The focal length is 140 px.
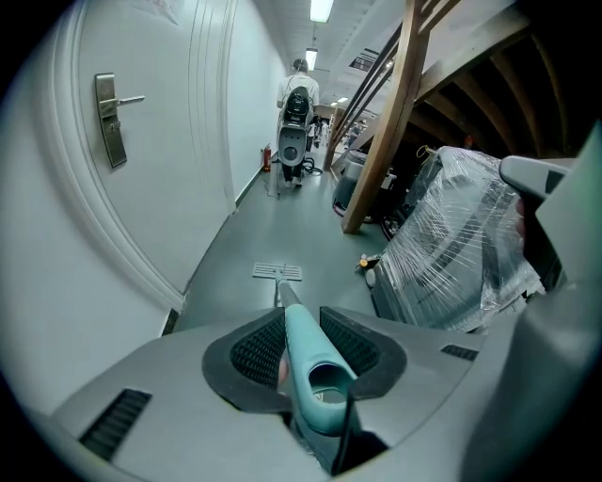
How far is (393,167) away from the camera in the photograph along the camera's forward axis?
1.408m

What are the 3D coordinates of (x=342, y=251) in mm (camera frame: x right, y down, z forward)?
(451, 135, 1469)

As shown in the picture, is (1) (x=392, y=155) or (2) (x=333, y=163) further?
(2) (x=333, y=163)

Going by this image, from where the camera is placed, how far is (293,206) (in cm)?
195.6

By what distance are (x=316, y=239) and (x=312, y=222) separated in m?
0.296

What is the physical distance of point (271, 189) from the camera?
88.67 inches

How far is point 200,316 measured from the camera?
31.98 inches

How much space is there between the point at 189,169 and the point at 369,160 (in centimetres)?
147.7

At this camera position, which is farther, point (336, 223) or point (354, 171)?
point (336, 223)

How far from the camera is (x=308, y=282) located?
1157mm

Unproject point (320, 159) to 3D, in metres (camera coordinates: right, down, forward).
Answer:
(0.592, -2.361, 3.882)

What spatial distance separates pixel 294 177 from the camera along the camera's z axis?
95.18 inches

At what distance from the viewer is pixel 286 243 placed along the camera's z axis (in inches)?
56.86

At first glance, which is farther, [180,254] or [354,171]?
[354,171]

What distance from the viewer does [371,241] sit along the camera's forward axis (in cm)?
165.0

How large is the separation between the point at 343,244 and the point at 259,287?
100.1 centimetres

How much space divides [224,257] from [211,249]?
182 mm
